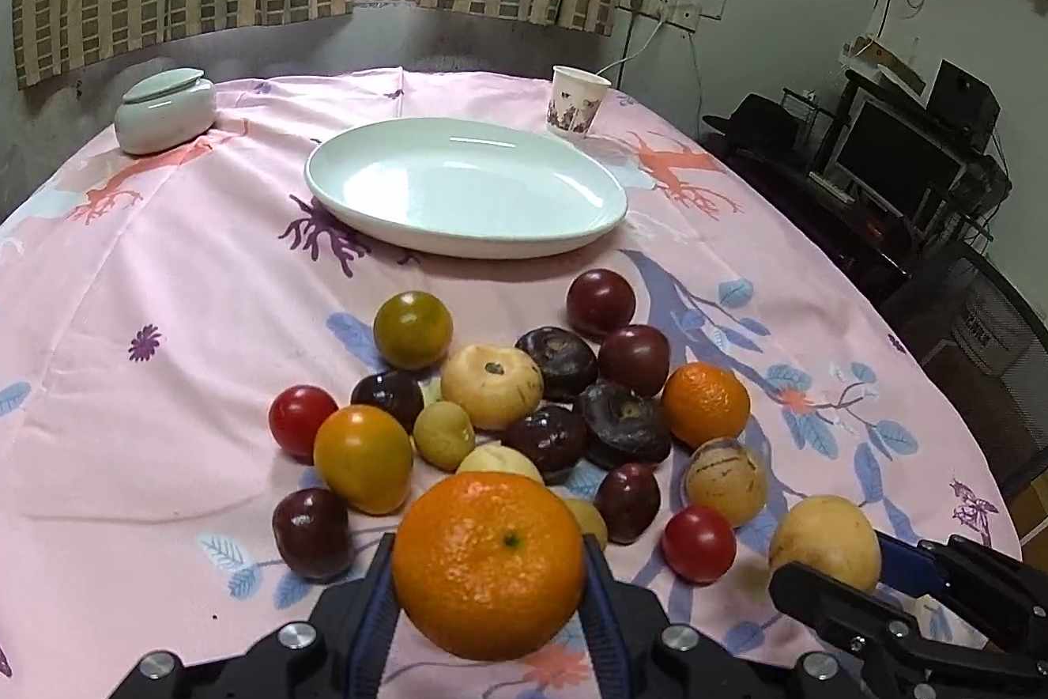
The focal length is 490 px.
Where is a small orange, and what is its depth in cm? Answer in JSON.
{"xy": [488, 552], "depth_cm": 9.8}
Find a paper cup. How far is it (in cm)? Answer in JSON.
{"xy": [576, 98], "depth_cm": 47.4}
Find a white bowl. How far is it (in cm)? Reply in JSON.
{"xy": [168, 109], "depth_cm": 38.1}
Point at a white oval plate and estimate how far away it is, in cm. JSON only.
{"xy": [458, 187], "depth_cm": 37.2}
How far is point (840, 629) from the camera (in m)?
0.105
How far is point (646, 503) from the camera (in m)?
0.188
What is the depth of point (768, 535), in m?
0.208
